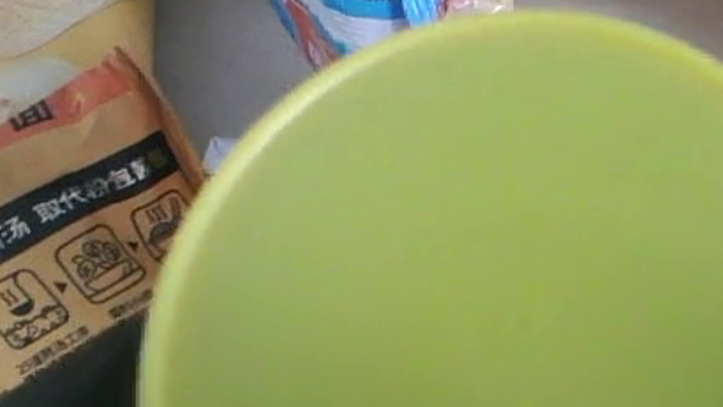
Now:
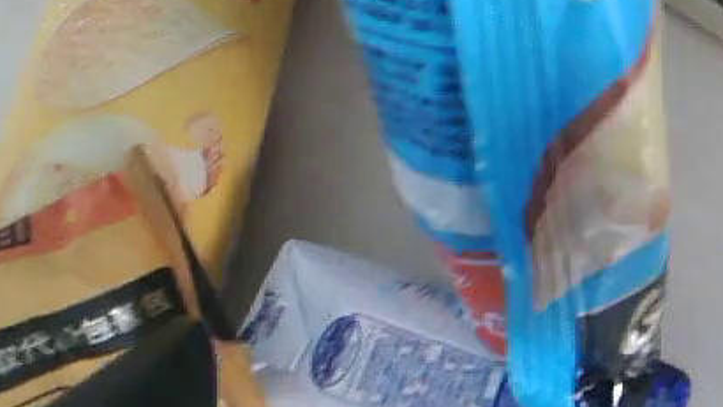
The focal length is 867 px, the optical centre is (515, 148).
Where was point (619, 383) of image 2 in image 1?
hidden
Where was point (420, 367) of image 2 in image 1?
hidden
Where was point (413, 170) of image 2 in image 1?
[351, 15]
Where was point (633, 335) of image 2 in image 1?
hidden
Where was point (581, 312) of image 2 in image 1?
hidden
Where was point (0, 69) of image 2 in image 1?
out of view
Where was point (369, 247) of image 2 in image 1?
hidden
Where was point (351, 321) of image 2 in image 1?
hidden
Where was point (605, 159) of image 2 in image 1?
out of view
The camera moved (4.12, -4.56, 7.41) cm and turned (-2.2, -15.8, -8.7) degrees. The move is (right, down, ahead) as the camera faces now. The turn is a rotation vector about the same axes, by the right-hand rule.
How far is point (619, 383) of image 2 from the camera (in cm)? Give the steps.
Match in image 1: hidden, so can't triangulate
Depth ≈ 16.8 cm
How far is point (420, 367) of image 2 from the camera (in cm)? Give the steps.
Match in image 1: hidden, so can't triangulate
Depth ≈ 19.1 cm
